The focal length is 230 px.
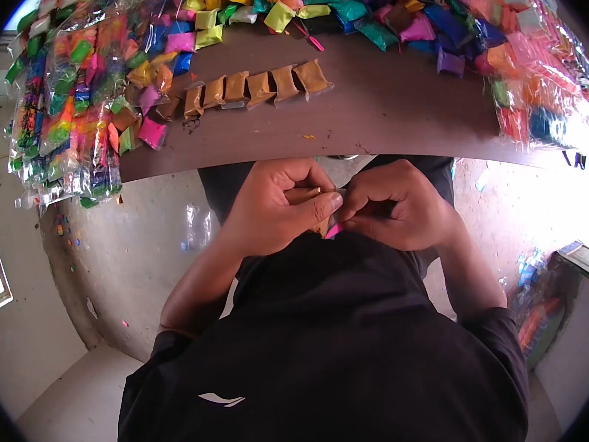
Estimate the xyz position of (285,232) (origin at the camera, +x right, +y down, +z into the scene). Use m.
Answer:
(-0.007, 0.010, 0.198)

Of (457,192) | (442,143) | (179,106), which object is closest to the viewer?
(442,143)

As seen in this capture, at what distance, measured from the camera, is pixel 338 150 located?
35.2cm

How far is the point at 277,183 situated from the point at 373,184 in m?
0.089

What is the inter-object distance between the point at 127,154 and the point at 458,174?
1300 millimetres

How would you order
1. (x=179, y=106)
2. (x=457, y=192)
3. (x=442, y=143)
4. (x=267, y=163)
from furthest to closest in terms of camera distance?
(x=457, y=192) → (x=179, y=106) → (x=442, y=143) → (x=267, y=163)

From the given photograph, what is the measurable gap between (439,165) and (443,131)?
0.332ft

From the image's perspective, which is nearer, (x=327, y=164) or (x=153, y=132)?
(x=153, y=132)

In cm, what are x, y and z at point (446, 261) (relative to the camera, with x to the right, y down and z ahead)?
(21.0, 5.5, 25.7)

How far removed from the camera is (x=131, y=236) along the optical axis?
4.240ft

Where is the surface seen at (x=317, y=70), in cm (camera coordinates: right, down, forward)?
(3.7, -24.0, 30.2)

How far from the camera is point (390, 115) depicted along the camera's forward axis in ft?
1.054

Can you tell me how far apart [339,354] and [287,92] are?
14.30 inches

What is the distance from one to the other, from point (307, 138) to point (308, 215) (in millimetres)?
201

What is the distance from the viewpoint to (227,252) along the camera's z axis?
22.1 centimetres

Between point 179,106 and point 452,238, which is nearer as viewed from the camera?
point 452,238

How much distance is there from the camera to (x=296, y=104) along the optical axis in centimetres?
34.1

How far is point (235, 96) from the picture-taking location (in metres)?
0.332

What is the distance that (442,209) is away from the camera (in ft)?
0.631

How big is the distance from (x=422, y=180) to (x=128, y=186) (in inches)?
64.05

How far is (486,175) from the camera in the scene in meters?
0.852

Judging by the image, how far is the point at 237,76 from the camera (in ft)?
1.052
